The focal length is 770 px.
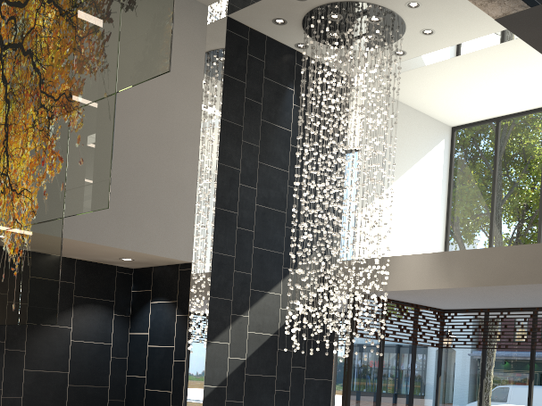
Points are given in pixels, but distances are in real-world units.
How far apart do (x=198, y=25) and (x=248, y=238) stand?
8.56 ft

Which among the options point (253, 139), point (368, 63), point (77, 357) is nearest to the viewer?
point (77, 357)

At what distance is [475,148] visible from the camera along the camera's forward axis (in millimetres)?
13184

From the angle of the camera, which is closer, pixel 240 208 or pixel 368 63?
pixel 240 208

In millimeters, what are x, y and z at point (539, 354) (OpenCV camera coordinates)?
(4119, 2270, 11404)

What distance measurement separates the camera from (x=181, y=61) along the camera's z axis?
984 cm

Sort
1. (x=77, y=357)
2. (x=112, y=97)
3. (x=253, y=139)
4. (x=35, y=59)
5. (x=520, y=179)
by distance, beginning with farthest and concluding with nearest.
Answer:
(x=520, y=179)
(x=253, y=139)
(x=77, y=357)
(x=35, y=59)
(x=112, y=97)

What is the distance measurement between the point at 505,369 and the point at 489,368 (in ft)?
0.98

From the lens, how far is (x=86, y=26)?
14.4 ft

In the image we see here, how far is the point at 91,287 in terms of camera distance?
32.9 feet

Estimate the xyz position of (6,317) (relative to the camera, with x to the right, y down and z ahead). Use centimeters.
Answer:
(-154, 67, 457)

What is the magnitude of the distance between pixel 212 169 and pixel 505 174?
5248 millimetres

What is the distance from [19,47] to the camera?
497cm

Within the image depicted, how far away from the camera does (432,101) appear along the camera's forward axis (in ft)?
41.2

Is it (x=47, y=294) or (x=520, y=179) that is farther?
(x=520, y=179)

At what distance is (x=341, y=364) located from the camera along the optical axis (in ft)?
36.5

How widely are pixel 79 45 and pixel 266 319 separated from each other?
6.34m

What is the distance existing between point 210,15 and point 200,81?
0.84 m

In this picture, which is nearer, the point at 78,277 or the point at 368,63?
the point at 78,277

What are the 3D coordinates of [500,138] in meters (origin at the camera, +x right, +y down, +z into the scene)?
(3.74, -1.03, 12.87)

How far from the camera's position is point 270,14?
33.8 ft

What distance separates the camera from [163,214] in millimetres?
9360

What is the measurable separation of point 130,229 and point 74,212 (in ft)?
16.1
